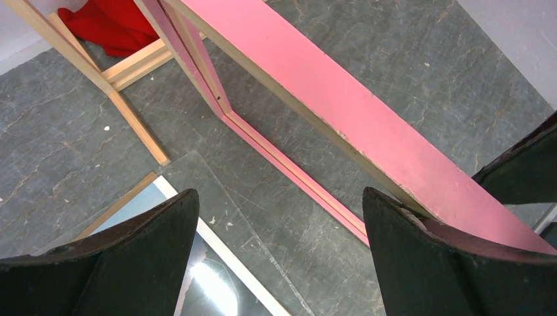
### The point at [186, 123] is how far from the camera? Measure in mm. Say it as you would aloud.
four hundred twenty-four millimetres

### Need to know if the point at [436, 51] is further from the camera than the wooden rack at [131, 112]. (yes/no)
yes

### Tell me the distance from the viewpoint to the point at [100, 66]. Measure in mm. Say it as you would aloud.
four hundred nineteen millimetres

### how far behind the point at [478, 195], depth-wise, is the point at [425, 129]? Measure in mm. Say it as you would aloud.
three hundred seventy-four millimetres

